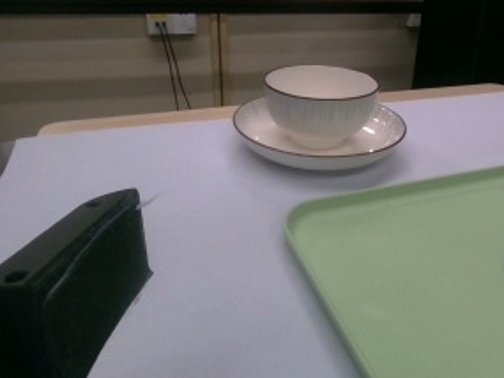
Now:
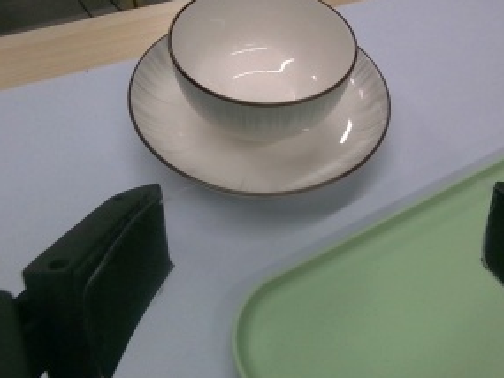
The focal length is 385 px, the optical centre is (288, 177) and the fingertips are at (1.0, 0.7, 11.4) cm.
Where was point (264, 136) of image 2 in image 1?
[316, 132]
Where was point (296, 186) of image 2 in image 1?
[337, 154]
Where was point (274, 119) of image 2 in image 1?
[323, 112]
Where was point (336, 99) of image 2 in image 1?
[365, 117]
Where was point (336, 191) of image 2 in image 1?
[368, 178]
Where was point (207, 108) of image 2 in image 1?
[284, 109]
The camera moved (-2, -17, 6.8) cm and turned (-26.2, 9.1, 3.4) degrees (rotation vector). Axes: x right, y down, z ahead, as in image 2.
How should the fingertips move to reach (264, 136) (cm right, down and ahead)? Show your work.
Match in image 1: (316, 132)
Lens distortion: small
Corrected for the turn = (316, 132) rotated by (26.2, -9.1, -3.4) degrees = (244, -72)
Disparity in y = -72 - 136 = -208 px
Pixels from centre = -72 - 177 = -249 px
Depth = (focal length * move down - pixels from centre * move ahead) / disparity = (385 * (-17) - (-249) * 6.8) / (-208) = (-6545 - (-1693.2)) / (-208) = -4851.8 / (-208) = 23.3 cm
Right of the camera = (x - centre x) * depth / focal length = (264 - 288) * 23.3 / 385 = -1.5 cm
Down from the camera = (y - centre y) * depth / focal length = (136 - 177) * 23.3 / 385 = -2.5 cm
From the fingertips = (right, down, depth) - fingertips = (-1.5, -2.5, 23.3) - (1.0, 0.7, 11.4) = (-2.5, -3.2, 11.9) cm
Between the fingers? no
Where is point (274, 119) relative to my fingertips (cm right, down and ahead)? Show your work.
Match in image 1: (323, 112)
Lens distortion: small
Corrected for the turn = (323, 112) rotated by (26.2, -9.1, -3.4) degrees = (251, -101)
Disparity in y = -101 - 119 = -220 px
Pixels from centre = -101 - 177 = -278 px
Depth = (focal length * move down - pixels from centre * move ahead) / disparity = (385 * (-17) - (-278) * 6.8) / (-220) = (-6545 - (-1890.4)) / (-220) = -4654.6 / (-220) = 21.2 cm
Right of the camera = (x - centre x) * depth / focal length = (274 - 288) * 21.2 / 385 = -0.8 cm
Down from the camera = (y - centre y) * depth / focal length = (119 - 177) * 21.2 / 385 = -3.2 cm
From the fingertips = (right, down, depth) - fingertips = (-0.8, -3.2, 21.2) - (1.0, 0.7, 11.4) = (-1.8, -3.9, 9.8) cm
Between the fingers? no
